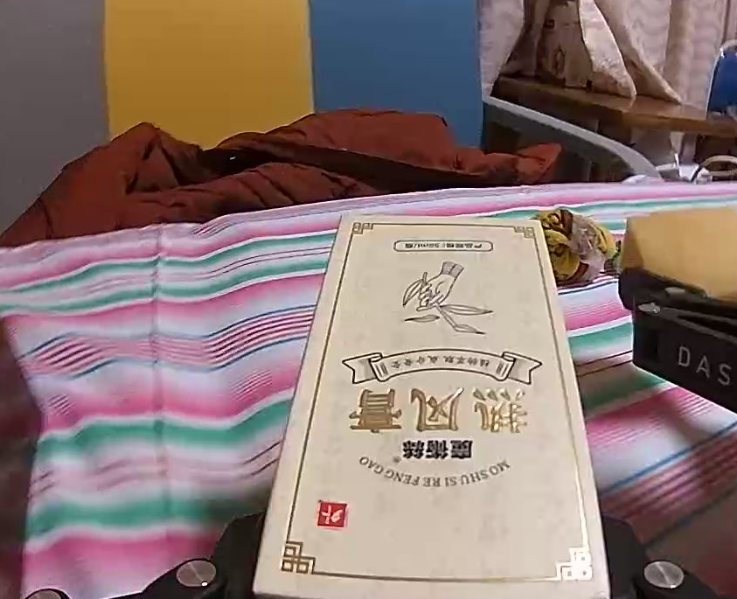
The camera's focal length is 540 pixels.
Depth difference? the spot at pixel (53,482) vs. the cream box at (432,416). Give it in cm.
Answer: 10.2 cm
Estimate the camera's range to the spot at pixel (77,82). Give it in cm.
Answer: 79.0 cm
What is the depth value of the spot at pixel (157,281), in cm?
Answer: 33.9 cm
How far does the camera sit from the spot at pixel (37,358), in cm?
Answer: 25.8 cm
